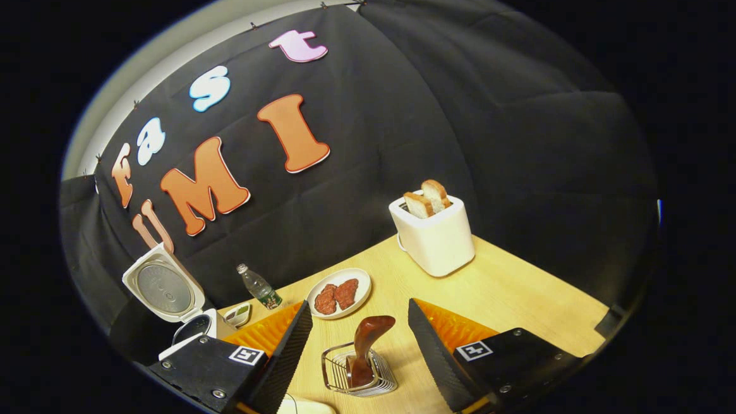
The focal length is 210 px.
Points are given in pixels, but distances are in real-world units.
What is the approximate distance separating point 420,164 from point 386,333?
0.62 m

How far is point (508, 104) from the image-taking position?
41.5 cm

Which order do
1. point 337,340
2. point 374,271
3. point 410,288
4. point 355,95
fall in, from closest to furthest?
1. point 337,340
2. point 410,288
3. point 374,271
4. point 355,95

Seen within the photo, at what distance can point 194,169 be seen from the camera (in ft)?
1.74

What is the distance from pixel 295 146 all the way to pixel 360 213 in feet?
1.14

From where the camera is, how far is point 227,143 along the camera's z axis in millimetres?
546

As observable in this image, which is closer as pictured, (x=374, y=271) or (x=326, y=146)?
(x=374, y=271)

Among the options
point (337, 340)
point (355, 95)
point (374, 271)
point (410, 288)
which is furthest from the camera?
point (355, 95)

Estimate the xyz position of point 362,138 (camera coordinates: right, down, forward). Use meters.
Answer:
(-0.015, -0.266, 0.651)

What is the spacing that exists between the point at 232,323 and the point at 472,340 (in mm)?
809

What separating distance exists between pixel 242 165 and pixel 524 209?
3.229 feet

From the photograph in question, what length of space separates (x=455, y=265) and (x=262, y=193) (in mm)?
628

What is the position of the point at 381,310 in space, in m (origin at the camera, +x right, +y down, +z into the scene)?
(0.032, 0.252, 0.381)

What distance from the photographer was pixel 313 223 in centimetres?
68.8

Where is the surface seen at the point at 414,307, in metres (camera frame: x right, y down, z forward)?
(0.036, 0.086, 0.133)

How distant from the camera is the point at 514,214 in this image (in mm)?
594

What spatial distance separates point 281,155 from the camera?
23.95 inches

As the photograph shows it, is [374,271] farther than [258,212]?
No

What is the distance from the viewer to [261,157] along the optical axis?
59.3cm

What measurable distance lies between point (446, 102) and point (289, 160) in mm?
614

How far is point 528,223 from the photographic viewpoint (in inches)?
21.50

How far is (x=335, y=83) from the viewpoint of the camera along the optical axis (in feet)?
1.91

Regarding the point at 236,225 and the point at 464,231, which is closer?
the point at 464,231
